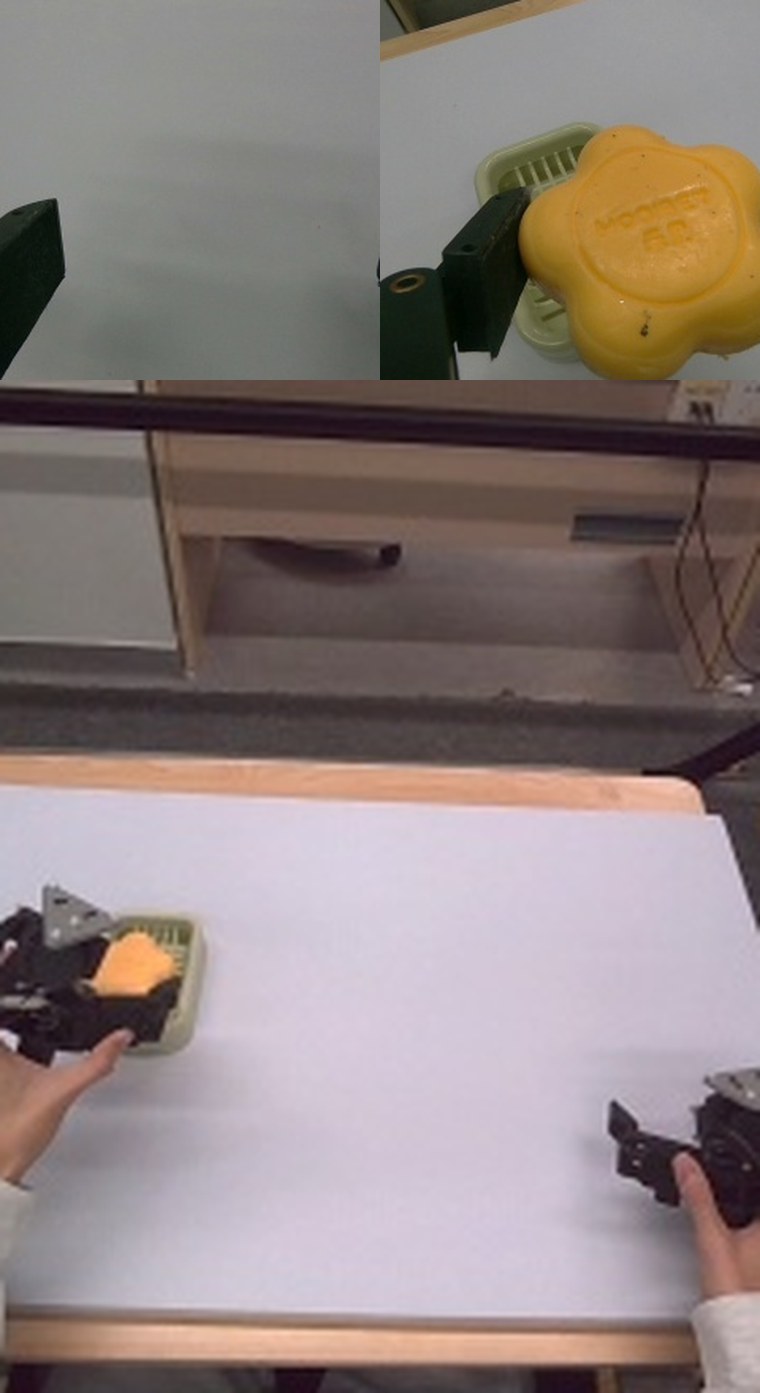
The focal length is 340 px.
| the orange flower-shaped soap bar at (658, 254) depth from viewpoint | 6.8 centimeters |
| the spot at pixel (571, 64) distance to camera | 29.6 centimeters |
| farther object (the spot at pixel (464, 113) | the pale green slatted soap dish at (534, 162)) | the spot at pixel (464, 113) |
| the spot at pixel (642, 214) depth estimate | 7.2 centimeters |
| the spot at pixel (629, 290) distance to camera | 6.6 centimeters |
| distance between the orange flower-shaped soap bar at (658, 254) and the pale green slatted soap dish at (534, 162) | 15.9 centimeters |
